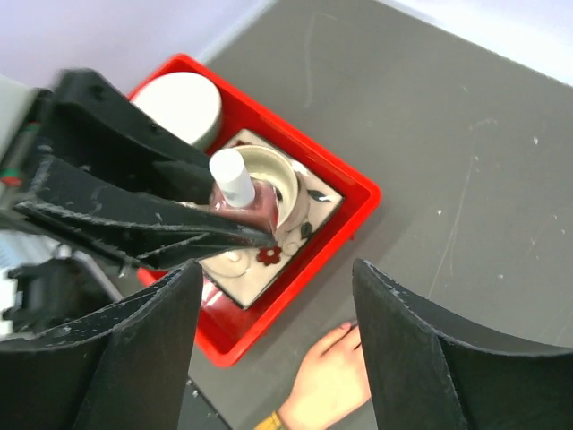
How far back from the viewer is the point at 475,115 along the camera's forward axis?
0.55 m

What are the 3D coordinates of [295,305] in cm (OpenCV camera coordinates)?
(1.3, 12.1, 48.3)

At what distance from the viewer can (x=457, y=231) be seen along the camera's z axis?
485mm

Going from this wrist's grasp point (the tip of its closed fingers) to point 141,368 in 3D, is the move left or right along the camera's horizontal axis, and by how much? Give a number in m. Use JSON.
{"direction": "left", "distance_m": 0.031}

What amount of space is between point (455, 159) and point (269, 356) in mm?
394

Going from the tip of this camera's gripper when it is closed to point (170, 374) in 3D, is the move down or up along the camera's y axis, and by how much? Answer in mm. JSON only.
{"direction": "down", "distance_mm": 27}

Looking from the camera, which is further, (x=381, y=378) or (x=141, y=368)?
(x=381, y=378)

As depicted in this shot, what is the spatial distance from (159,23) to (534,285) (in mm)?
740

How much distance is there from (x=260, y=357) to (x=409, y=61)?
546mm

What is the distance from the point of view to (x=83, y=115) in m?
0.16

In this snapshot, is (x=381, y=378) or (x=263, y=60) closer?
(x=381, y=378)

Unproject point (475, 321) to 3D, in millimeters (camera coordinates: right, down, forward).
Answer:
(239, 130, 439)

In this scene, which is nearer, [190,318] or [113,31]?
[190,318]

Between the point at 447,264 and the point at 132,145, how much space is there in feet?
1.40

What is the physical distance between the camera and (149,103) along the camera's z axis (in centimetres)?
56.8

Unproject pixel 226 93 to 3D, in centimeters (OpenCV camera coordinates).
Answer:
(-9.4, -19.7, 55.4)

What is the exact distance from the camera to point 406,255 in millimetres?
484

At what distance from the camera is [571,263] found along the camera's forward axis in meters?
0.45

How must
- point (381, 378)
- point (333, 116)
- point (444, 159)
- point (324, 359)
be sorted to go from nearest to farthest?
point (381, 378), point (324, 359), point (444, 159), point (333, 116)

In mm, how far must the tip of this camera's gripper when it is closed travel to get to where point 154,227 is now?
68

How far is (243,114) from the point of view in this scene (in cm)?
55.7

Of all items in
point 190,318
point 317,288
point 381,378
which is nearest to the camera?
point 381,378

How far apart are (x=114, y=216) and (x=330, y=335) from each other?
0.35 meters

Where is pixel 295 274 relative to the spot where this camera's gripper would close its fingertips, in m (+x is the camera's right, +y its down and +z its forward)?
(0.017, 0.058, 0.334)

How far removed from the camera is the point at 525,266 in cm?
45.3

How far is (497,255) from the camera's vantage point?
464 mm

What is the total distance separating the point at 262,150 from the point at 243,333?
0.25m
